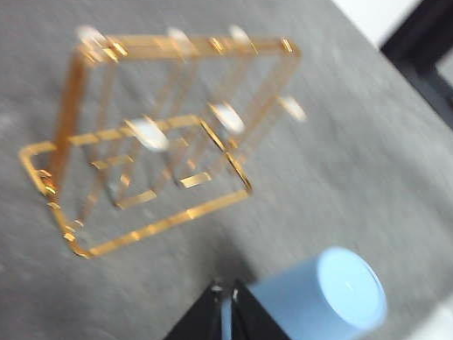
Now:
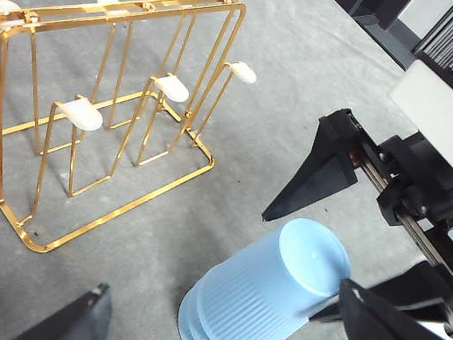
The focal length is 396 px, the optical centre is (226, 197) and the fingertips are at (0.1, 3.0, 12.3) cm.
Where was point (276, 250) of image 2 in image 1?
[313, 276]
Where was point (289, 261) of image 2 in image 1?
[326, 289]
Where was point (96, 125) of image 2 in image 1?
[161, 144]
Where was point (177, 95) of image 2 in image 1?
[232, 125]
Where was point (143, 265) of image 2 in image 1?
[177, 280]
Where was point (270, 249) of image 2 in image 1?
[306, 275]
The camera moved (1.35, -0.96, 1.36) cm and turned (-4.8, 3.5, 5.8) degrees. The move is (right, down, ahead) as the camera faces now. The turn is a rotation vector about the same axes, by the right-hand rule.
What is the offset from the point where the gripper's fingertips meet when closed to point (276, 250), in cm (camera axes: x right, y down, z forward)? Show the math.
Same point in image 1: (313, 276)
Lens distortion: small
Without the rotation = (313, 276) rotated by (4.8, -3.5, -5.8) degrees = (293, 234)
Disparity in x = 293 - 276 = 17 px
Pixels from centre = 293 - 226 = 67 px
Depth = (focal length * move right - pixels from centre * move ahead) / disparity = (396 * 1.35 - 67 * 1.36) / 17 = (534.6 - 91.12) / 17 = 443.48 / 17 = 26.1 cm
Right of the camera = (x - centre x) * depth / focal length = (276 - 226) * 26.1 / 396 = 3.3 cm
Down from the camera = (y - centre y) * depth / focal length = (250 - 197) * 26.1 / 396 = 3.5 cm
From the fingertips = (right, down, depth) - fingertips = (3.3, 3.5, 26.1) - (0.1, 3.0, 12.3) = (3.2, 0.5, 13.8) cm
Between the fingers? no
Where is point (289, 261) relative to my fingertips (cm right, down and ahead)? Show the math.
Same point in image 1: (326, 289)
Lens distortion: small
Without the rotation = (326, 289) rotated by (4.8, -3.5, -5.8) degrees = (306, 245)
Disparity in x = 306 - 289 = 17 px
Pixels from centre = 306 - 226 = 80 px
Depth = (focal length * move right - pixels from centre * move ahead) / disparity = (396 * 1.35 - 80 * 1.36) / 17 = (534.6 - 108.8) / 17 = 425.8 / 17 = 25.0 cm
Right of the camera = (x - centre x) * depth / focal length = (289 - 226) * 25.0 / 396 = 4.0 cm
Down from the camera = (y - centre y) * depth / focal length = (261 - 197) * 25.0 / 396 = 4.0 cm
From the fingertips = (right, down, depth) - fingertips = (4.0, 4.0, 25.0) - (0.1, 3.0, 12.3) = (3.9, 1.0, 12.7) cm
Between the fingers? no
